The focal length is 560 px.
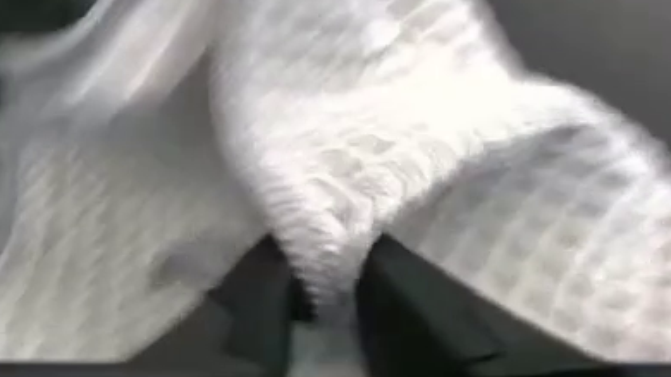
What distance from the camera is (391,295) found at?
0.265 feet

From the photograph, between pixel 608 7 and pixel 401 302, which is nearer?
pixel 401 302

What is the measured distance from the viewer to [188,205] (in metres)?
0.123

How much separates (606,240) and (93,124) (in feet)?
0.359

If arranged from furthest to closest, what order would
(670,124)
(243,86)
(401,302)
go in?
1. (670,124)
2. (243,86)
3. (401,302)

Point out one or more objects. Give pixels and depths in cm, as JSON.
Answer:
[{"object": "white towel", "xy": [319, 238], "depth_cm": 8.1}]

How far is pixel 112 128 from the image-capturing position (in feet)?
0.403

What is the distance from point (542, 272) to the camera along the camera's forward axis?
11.1 centimetres

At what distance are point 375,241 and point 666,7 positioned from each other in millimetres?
122

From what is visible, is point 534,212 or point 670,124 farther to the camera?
point 670,124

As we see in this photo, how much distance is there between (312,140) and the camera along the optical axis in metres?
0.097

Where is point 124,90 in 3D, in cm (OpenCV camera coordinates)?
(-4.7, -2.2, 11.9)

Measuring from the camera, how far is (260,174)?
0.089m

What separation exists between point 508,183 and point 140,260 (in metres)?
0.078

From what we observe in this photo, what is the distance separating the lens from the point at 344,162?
0.093 m

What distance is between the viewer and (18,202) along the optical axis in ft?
0.412

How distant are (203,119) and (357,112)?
39 mm

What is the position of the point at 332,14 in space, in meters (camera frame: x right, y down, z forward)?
(-0.001, -0.035, 0.110)
